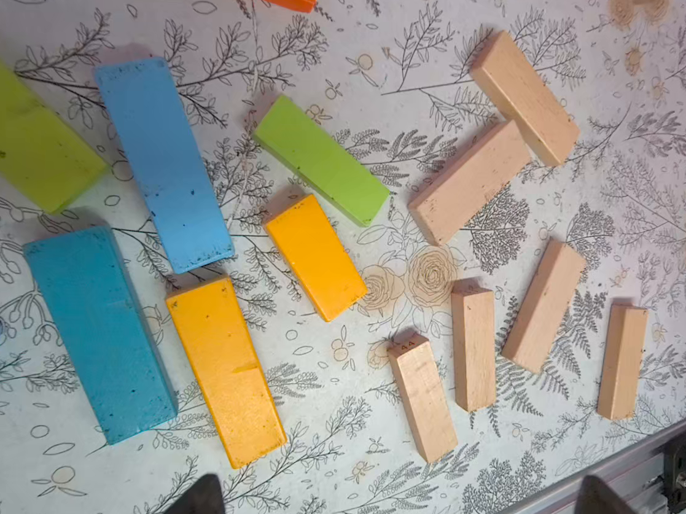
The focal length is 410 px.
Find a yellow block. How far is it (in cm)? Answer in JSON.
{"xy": [207, 315], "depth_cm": 19.7}
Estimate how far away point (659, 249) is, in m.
0.368
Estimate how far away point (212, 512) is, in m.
0.087
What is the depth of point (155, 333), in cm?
20.1
